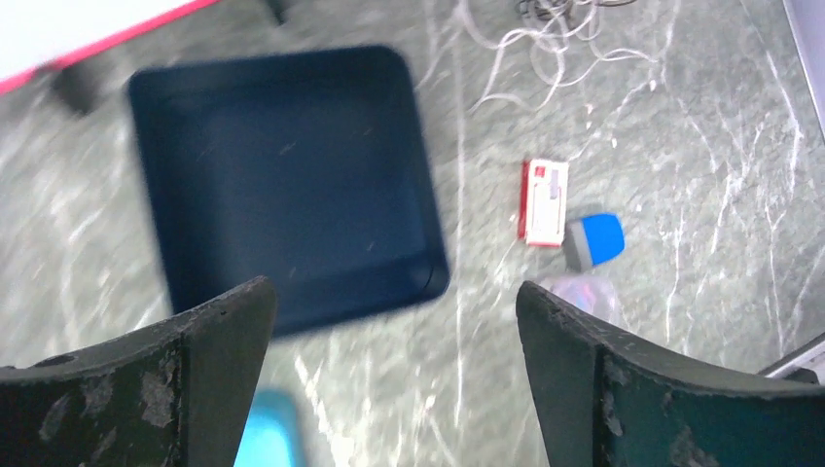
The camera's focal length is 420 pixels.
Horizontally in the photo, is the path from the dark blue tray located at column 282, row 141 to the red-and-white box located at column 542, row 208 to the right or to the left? right
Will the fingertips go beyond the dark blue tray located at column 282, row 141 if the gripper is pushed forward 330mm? yes
